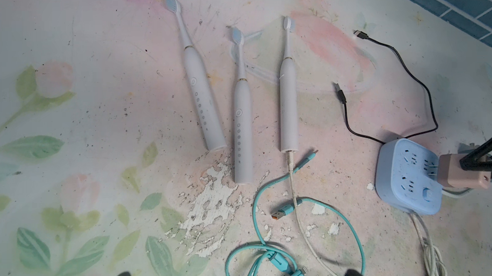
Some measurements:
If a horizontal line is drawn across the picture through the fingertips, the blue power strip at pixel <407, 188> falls above it.
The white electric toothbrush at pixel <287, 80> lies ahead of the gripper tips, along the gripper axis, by 257 mm.
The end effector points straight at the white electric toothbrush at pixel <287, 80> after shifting 73 mm right and 38 mm up.
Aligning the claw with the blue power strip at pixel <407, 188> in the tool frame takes 250 mm right and 95 mm down.
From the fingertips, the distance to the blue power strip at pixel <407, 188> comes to 331 mm.
